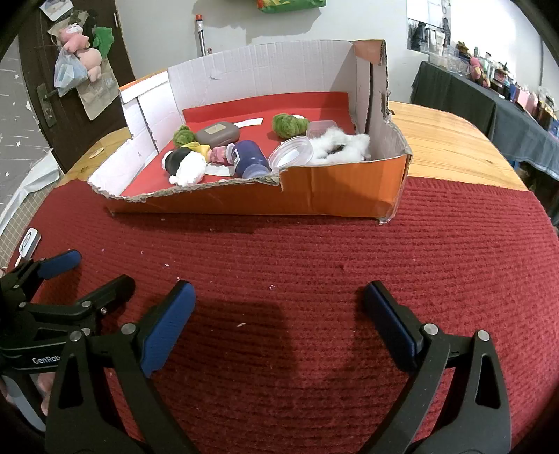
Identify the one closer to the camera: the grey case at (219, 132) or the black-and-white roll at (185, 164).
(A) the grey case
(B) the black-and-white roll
B
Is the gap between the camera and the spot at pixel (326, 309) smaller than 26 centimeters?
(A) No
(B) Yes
B
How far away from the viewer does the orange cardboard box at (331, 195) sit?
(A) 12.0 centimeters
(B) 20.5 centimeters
A
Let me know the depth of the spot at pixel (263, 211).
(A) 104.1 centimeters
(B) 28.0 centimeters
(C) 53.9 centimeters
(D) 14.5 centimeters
D
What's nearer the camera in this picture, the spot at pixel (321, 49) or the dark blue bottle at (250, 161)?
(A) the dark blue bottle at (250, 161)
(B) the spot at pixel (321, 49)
A
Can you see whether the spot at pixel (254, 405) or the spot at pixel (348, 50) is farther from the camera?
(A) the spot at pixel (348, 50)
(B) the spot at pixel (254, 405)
A
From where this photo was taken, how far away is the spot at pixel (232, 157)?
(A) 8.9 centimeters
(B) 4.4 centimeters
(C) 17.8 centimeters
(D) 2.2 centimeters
C
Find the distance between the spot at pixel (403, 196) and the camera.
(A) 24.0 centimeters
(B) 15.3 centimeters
B
